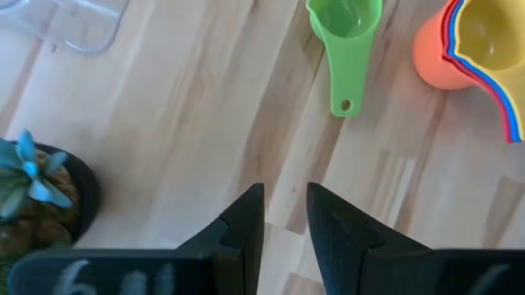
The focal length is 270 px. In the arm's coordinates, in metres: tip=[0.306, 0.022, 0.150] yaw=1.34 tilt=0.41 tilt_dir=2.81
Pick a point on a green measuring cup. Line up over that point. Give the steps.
Green measuring cup: at (343, 19)
Going straight down, the gripper lands at: (268, 178)
Offset right in the image ~ 0.078 m
Offset up in the image ~ 0.164 m
Image right, in the arm's axes = (cos(yaw), sin(yaw)) = (cos(1.34), sin(1.34)) = (0.229, 0.973)
Image up, in the arm's axes = (-sin(yaw), cos(yaw)) = (-0.973, 0.229)
Move = offset right * image right + offset up * image up = 0.078 * (0.229, 0.973) + 0.164 * (-0.973, 0.229) = (-0.142, 0.113) m
New position = tip + move = (0.306, 0.022) + (-0.142, 0.113) = (0.164, 0.135) m
Length of the move = sqrt((-0.142)**2 + 0.113**2) = 0.181 m
Lined up before the move (within 0.02 m)? 0.181 >= 0.02, so no
